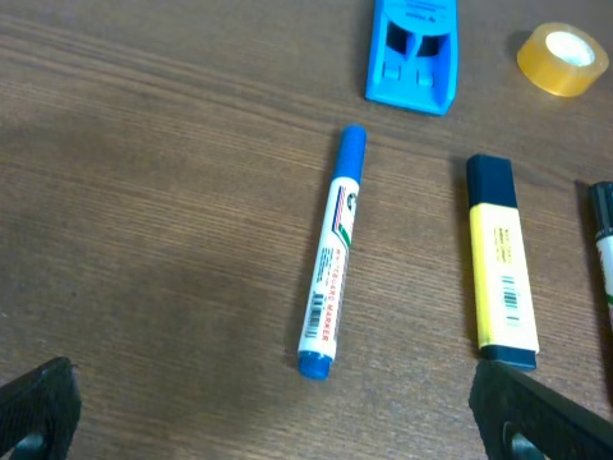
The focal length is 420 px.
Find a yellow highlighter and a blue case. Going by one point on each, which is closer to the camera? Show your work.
Yellow highlighter: pixel (507, 332), depth ~ 18.7 cm
Blue case: pixel (414, 46), depth ~ 26.9 cm
Compare the depths: 18.7 < 26.9
Answer: yellow highlighter
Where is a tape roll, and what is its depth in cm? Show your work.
Pixel: (561, 56)
Edges: (534, 31), (589, 86)
Size in pixels = sqrt((589 - 534)**2 + (86 - 31)**2) = 78 px
True size ~ 5.4 cm
Distance from the camera = focal length * true size / size in pixels = 420 * 5.4 / 78 = 29.1 cm
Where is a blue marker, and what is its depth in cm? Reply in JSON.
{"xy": [317, 340], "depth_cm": 17.4}
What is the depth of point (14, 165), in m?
0.213
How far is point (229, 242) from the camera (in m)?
0.208
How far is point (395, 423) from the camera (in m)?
0.176
